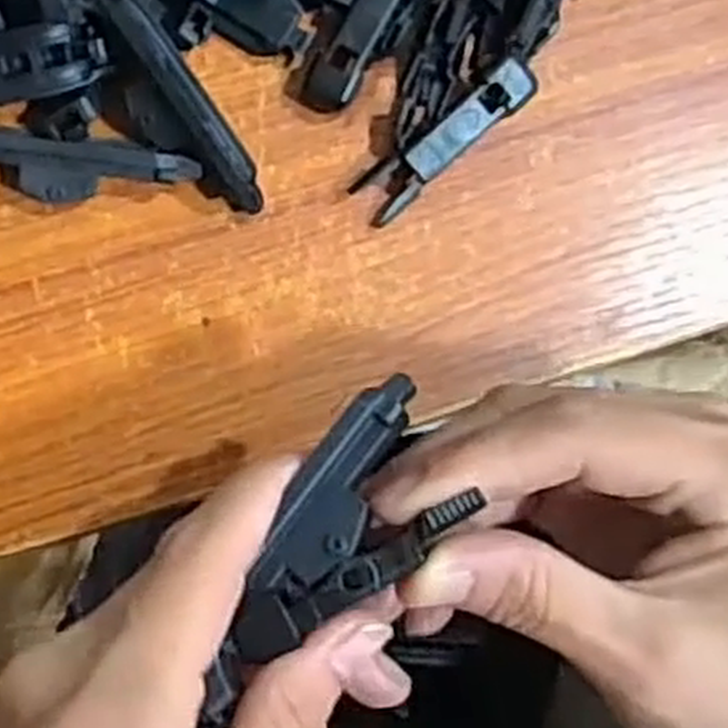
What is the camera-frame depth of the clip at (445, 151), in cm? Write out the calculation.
Opposite edges: (373, 220), (535, 78)
Real size across the view ≈ 5.6 cm
Size in pixels = sqrt((535 - 373)^2 + (220 - 78)^2) = 215 px
Focal length ≈ 1120 px
Distance = focal length * real size / size in pixels = 1120 * 5.6 / 215 = 29.2 cm
